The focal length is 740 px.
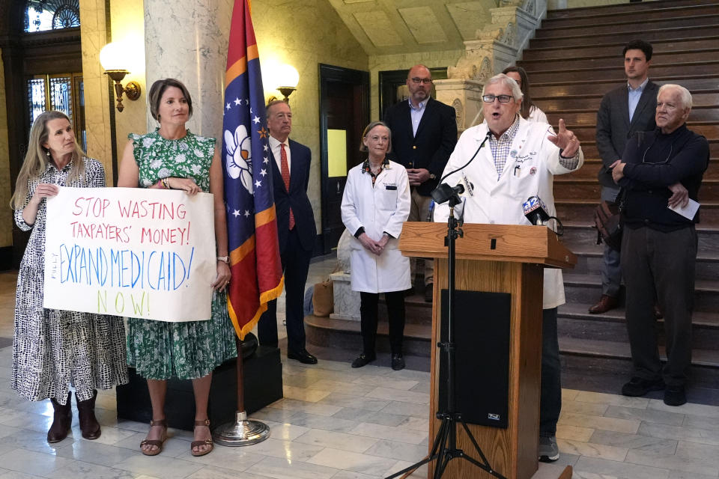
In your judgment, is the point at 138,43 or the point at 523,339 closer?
the point at 523,339

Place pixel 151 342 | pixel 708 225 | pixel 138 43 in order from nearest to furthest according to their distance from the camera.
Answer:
pixel 151 342, pixel 708 225, pixel 138 43

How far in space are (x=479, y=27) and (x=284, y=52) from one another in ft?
8.57

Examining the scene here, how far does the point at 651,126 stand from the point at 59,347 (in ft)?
12.0

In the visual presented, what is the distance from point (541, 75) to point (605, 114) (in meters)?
3.39

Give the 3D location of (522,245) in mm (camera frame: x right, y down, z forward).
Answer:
(579, 20, 2635)

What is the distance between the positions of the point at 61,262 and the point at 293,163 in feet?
6.12

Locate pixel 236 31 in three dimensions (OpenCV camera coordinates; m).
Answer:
(-0.60, -1.02, 3.63)

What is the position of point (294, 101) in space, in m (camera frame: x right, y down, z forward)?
(-0.84, -1.79, 9.62)

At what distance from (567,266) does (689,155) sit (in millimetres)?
1722

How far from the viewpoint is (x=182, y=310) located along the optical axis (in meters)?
3.36

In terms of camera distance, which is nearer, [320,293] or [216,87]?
[216,87]

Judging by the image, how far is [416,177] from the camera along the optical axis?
5336 mm

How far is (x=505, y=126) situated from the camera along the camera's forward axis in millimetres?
3146

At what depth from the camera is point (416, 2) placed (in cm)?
973

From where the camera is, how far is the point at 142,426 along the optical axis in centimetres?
402

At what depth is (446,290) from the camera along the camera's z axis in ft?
9.45

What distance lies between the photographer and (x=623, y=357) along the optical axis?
4609mm

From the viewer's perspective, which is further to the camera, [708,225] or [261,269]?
[708,225]

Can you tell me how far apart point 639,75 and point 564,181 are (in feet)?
5.51

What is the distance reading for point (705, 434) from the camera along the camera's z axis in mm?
3791

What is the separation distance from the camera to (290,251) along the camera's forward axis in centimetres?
505

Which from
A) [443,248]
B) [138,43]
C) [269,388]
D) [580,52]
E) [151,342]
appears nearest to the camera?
[443,248]
